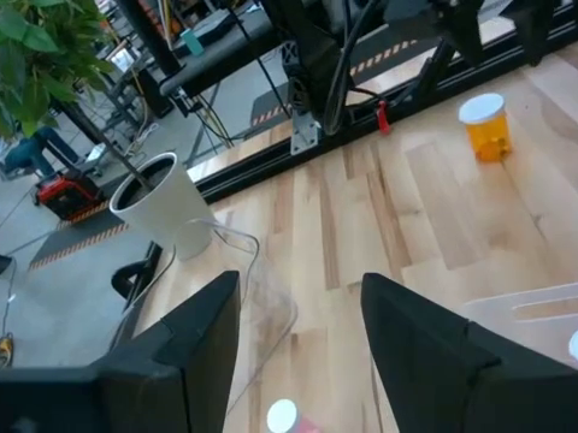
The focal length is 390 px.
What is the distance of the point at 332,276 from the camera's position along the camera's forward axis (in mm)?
469

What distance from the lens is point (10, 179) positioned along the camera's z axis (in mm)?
4746

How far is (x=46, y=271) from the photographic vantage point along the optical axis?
311.5 centimetres

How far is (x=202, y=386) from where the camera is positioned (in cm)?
6.8

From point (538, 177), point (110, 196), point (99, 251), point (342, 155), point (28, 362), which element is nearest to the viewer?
point (538, 177)

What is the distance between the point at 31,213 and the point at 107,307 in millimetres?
2675

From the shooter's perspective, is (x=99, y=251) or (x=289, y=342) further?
(x=99, y=251)

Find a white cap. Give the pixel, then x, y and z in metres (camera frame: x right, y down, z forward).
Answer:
[481,107], at (0.215, -0.123, 0.450)

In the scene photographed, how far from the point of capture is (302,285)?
0.482m

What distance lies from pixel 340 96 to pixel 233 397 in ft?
1.388

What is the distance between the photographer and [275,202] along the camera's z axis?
25.12 inches

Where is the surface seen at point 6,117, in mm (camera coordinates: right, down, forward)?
(-332, -117, 436)

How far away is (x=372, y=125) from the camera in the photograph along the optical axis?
2.074ft

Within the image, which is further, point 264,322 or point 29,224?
point 29,224

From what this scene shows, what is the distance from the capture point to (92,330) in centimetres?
220.7

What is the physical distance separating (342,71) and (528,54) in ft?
0.782

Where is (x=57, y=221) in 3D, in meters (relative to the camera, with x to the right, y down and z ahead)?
(-2.304, 0.054, 3.723)

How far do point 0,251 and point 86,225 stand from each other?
1308mm
